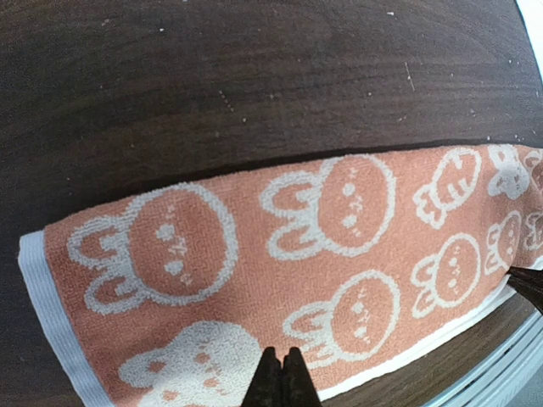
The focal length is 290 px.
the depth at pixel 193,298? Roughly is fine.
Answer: 11 centimetres.
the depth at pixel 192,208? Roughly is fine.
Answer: 11 centimetres.
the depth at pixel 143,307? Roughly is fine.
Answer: 10 centimetres.
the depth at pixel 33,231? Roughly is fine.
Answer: 9 centimetres.
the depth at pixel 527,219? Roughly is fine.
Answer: 19 centimetres.
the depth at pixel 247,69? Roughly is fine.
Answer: 12 centimetres.
